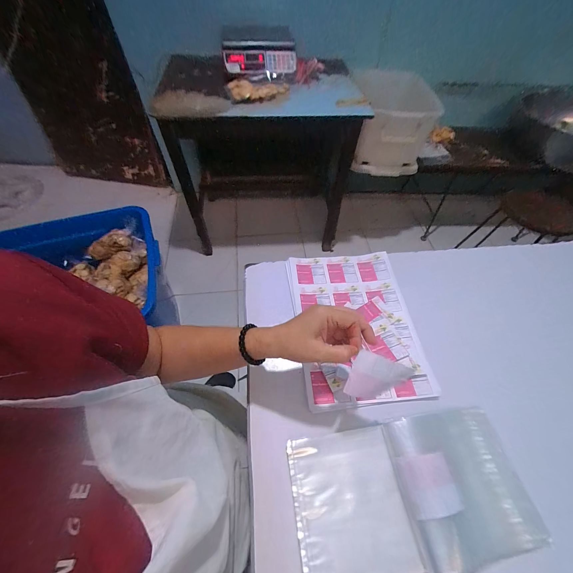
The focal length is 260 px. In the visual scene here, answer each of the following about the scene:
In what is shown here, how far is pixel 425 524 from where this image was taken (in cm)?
30.8

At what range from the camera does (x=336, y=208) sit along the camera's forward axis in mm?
1561

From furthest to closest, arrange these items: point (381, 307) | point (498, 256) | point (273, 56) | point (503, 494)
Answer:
point (273, 56) → point (498, 256) → point (381, 307) → point (503, 494)

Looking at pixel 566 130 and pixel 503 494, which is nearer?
pixel 503 494

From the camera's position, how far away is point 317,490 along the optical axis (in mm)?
338

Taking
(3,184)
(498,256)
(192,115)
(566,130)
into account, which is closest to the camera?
(498,256)

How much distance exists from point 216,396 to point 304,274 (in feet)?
0.960

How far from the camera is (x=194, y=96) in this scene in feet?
3.030

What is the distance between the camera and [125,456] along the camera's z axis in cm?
21.8

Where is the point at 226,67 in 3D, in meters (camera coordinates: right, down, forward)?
(-0.238, -0.873, 1.044)

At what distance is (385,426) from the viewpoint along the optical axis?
0.379m

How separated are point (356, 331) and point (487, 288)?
408 millimetres

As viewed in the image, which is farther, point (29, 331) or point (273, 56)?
point (273, 56)

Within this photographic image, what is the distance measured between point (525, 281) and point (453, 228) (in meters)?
1.411

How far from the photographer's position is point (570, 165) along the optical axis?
1474mm

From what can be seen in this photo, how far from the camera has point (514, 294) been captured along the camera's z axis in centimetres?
55.1

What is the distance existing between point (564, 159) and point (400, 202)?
0.854m

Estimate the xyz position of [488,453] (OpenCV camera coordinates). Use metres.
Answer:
(0.280, 0.231, 0.363)

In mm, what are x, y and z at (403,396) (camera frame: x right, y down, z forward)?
(185, 174, 413)

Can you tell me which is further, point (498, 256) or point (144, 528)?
point (498, 256)

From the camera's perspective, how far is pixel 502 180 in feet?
5.253

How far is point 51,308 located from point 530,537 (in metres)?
0.609

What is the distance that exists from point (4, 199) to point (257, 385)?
2.531 metres
